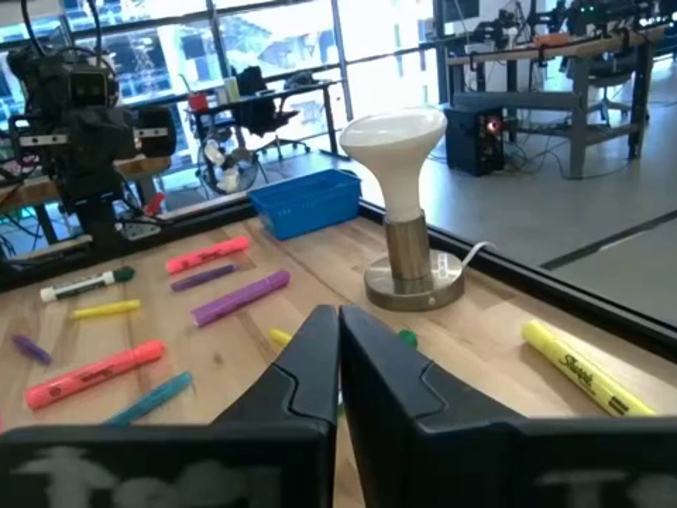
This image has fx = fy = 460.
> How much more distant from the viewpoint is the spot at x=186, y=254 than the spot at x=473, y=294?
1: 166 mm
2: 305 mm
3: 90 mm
1
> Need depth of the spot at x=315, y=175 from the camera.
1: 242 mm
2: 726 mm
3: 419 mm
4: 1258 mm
2
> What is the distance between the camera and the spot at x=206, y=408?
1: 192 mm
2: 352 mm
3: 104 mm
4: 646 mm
2
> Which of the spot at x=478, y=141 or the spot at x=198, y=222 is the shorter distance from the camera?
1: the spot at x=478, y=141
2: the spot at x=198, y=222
2
